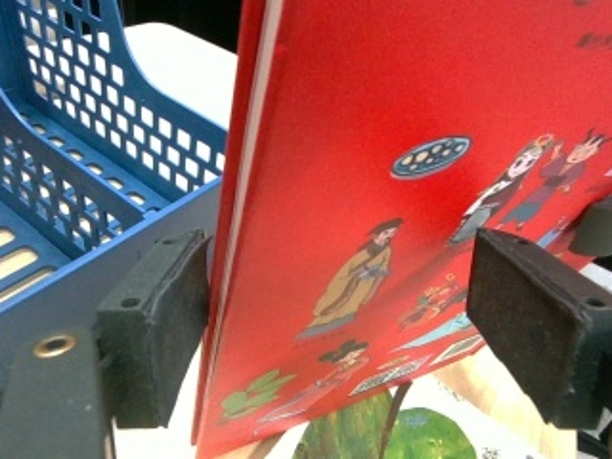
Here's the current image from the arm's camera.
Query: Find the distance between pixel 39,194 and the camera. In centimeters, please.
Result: 23.7 centimeters
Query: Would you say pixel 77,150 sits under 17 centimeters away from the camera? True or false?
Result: false
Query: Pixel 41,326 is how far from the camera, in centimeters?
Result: 15.2 centimeters
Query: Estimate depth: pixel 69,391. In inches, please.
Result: 2.1 inches
